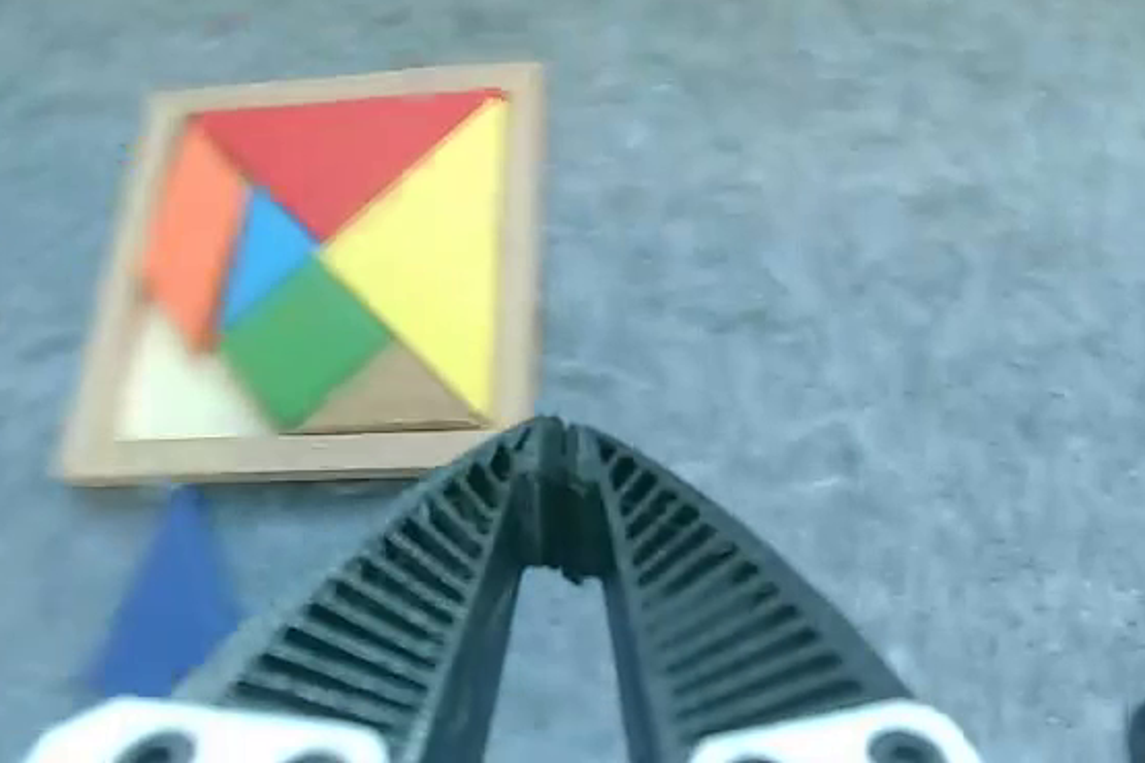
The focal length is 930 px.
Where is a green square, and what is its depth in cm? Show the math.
Location: (308, 335)
Endpoints: (250, 389), (352, 295)
Size in pixels = √((352 − 250)² + (389 − 295)²) = 139 px
True size ≈ 3.4 cm
Depth = focal length × true size ÷ size in pixels = 930 × 3.4 ÷ 139 = 22.7 cm
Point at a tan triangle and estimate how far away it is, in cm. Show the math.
Location: (397, 392)
Endpoints: (386, 347), (389, 430)
Size in pixels = √((389 − 386)² + (430 − 347)²) = 83 px
True size ≈ 2.1 cm
Depth = focal length × true size ÷ size in pixels = 930 × 2.1 ÷ 83 = 23.5 cm
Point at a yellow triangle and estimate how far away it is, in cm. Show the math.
Location: (419, 252)
Endpoints: (325, 249), (498, 258)
Size in pixels = √((498 − 325)² + (258 − 249)²) = 173 px
True size ≈ 4.8 cm
Depth = focal length × true size ÷ size in pixels = 930 × 4.8 ÷ 173 = 25.8 cm
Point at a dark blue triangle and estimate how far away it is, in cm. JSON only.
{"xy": [176, 613], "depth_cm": 21.3}
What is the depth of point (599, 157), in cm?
26.4
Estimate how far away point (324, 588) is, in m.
0.090
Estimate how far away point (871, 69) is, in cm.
26.6
